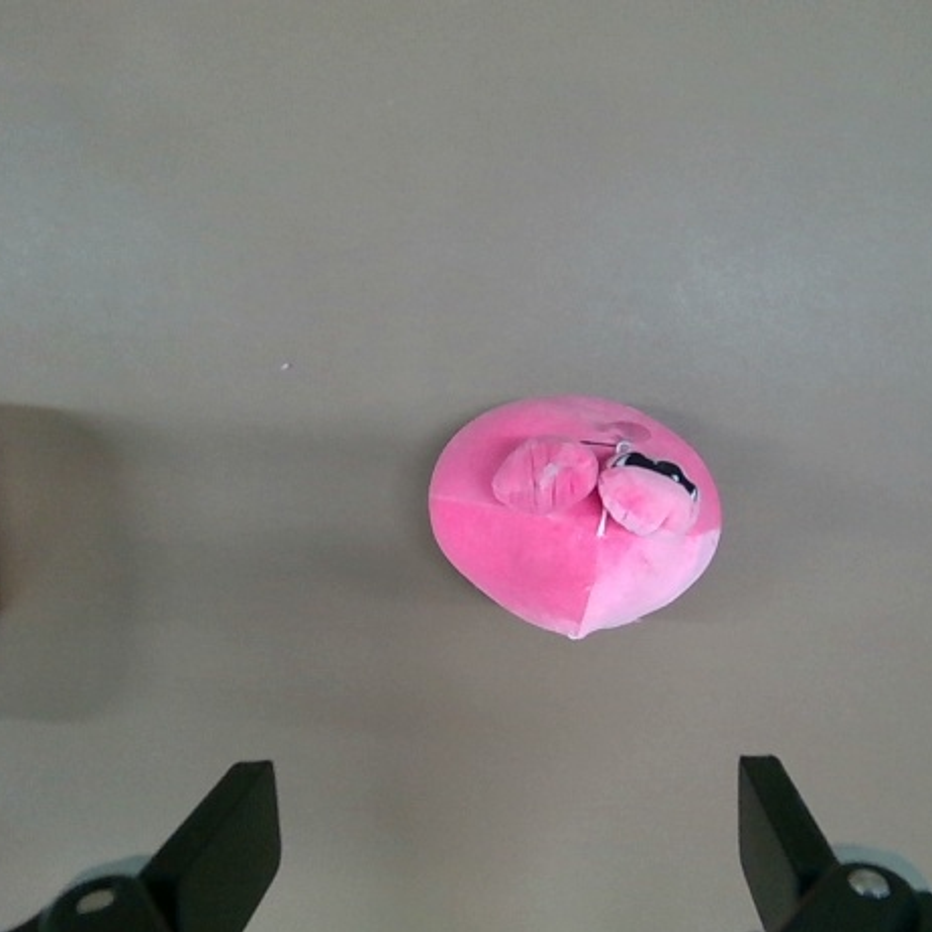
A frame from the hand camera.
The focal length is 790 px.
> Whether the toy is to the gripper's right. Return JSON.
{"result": true}
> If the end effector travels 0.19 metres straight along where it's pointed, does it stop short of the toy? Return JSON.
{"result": true}
